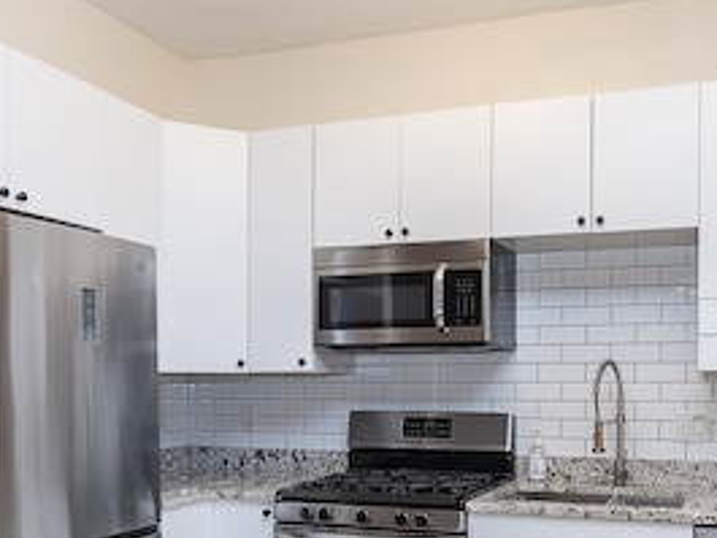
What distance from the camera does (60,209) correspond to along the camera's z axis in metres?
3.10

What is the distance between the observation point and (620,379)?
322 centimetres

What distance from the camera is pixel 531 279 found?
346cm

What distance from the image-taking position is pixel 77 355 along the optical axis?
8.59 ft

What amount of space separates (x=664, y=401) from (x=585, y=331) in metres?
0.44

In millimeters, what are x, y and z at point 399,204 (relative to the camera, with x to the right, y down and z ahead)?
(185, -255, 3360)

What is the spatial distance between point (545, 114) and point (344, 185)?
0.89 meters

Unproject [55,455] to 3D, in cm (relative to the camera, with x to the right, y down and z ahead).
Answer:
(-87, 56, 252)

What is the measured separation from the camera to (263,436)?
159 inches

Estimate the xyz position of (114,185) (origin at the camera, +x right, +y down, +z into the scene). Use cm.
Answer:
(-90, -30, 337)

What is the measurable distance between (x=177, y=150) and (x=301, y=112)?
75cm

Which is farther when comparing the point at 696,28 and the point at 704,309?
the point at 696,28

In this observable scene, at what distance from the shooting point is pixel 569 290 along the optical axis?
338cm

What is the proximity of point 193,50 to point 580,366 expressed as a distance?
8.18 feet

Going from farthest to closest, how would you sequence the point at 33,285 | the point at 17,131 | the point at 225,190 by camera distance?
the point at 225,190
the point at 17,131
the point at 33,285

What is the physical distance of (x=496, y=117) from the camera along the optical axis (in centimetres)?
320

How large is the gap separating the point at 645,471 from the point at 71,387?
2.14 meters

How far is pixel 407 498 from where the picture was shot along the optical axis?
2930mm

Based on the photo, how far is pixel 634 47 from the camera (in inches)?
134

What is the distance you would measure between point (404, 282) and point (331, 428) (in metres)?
0.95

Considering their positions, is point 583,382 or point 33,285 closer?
point 33,285

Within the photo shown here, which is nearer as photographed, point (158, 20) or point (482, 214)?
point (482, 214)

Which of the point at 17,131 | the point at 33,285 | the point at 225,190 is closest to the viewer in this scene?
the point at 33,285
